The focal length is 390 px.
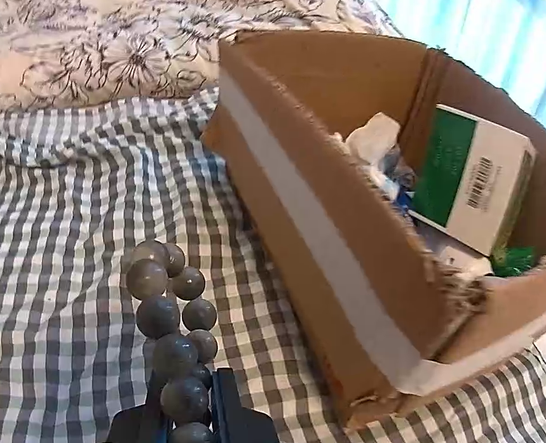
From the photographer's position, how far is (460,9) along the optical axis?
1.424 m

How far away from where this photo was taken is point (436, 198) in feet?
0.934

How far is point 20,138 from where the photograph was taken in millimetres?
391

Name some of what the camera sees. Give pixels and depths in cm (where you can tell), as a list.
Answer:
- cardboard box (320, 245): 20.9 cm
- bead bracelet (177, 353)

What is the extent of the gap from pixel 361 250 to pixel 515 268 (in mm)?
191

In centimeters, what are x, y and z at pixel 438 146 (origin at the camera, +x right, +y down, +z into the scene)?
(12.7, -5.9, 27.7)

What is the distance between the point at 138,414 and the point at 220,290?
20.4 cm

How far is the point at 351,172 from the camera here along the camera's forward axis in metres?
0.174

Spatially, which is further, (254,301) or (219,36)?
(219,36)

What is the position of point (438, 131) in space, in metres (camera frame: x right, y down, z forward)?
(0.128, -0.071, 0.275)

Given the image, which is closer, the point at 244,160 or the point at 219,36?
the point at 244,160

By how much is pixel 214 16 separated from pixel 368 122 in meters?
0.285

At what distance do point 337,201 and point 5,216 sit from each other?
1.026 ft

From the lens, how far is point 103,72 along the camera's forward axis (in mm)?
452

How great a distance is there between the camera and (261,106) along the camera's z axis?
0.800 feet

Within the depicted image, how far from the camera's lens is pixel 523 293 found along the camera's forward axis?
0.461 ft

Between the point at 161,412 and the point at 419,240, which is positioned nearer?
the point at 161,412

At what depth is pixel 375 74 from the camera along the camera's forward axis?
1.213 ft
